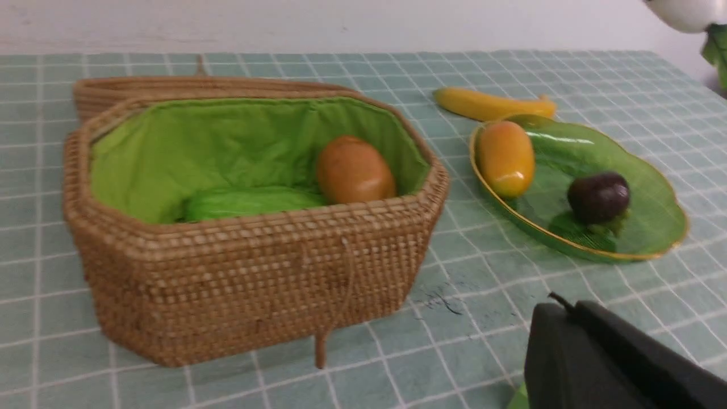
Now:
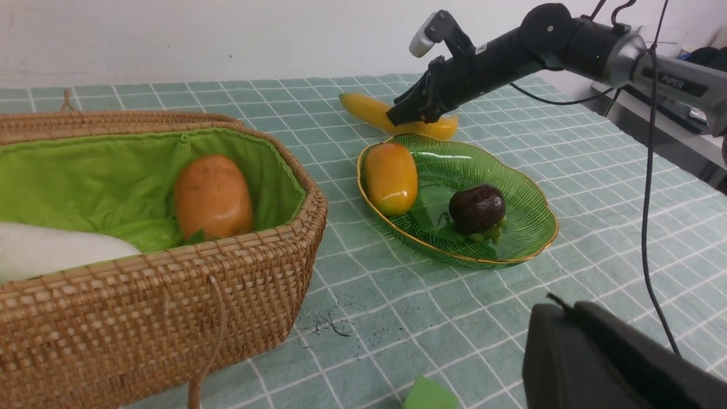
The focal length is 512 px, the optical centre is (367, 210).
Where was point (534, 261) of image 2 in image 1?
[659, 260]
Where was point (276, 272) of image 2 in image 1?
[400, 241]
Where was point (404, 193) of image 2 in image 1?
[520, 175]
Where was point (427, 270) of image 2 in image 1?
[542, 258]
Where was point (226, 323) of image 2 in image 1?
[352, 284]
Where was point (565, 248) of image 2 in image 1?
[694, 250]
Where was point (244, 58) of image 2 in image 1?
[360, 32]
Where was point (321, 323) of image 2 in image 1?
[433, 298]
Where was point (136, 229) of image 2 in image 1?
[268, 190]
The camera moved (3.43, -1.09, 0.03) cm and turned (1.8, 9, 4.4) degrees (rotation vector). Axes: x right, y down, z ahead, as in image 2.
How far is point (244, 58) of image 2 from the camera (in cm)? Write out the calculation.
Same point in image 1: (360, 32)
Lens distortion: small
With the camera's turn undone = (360, 32) rotated by (-1.8, -9, -4.4) degrees = (266, 51)
Shift in x = 266 − 244 = 22 px
Pixels from centre = 266 − 367 = -101 px
Depth = (focal length × move right − pixels from centre × move ahead) ÷ shift = (512 × 3.43 − (-101) × 0.03) ÷ 22 = (1756.16 − (-3.03)) ÷ 22 = 1759.19 ÷ 22 = 80.0 cm
